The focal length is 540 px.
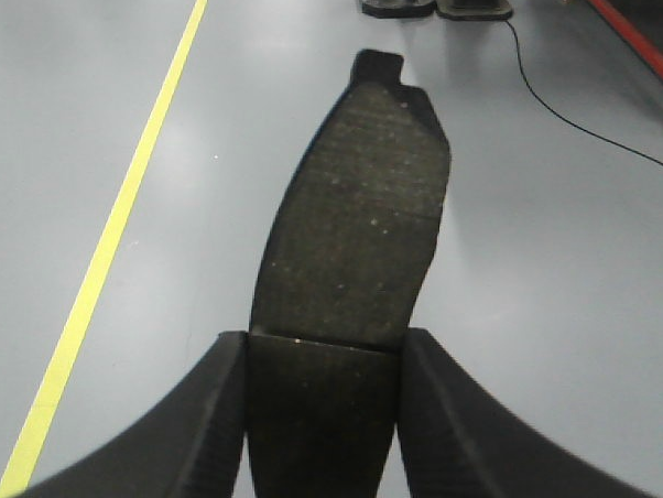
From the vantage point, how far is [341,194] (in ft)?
0.407

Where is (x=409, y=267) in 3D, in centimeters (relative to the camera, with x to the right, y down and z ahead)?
(1.8, 0.4, 12.4)

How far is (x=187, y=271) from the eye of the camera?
4.847ft

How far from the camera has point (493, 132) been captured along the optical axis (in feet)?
6.499

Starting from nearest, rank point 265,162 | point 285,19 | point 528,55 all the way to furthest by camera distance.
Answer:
1. point 265,162
2. point 528,55
3. point 285,19

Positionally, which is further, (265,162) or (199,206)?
(265,162)

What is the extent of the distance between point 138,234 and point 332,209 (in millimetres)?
1556

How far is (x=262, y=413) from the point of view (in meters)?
0.120

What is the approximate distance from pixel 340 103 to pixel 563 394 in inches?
50.09

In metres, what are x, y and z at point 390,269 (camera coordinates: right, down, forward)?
(0.013, 0.005, 0.123)

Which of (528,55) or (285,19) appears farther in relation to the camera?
(285,19)

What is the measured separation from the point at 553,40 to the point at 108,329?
2289 mm

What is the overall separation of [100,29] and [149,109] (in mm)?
839

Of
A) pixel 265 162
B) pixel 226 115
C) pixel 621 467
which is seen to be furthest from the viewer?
pixel 226 115

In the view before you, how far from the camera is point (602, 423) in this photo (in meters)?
1.188

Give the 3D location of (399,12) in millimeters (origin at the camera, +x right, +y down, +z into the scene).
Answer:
(334, -1167, 2669)

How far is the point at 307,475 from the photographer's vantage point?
12.7cm

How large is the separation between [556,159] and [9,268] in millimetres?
1720

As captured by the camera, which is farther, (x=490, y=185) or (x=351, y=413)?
(x=490, y=185)

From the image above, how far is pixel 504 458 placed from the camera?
7.6cm

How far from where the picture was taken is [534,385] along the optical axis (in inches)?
49.31

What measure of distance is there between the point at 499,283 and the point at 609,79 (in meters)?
1.316

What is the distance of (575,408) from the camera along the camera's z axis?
121.5 centimetres
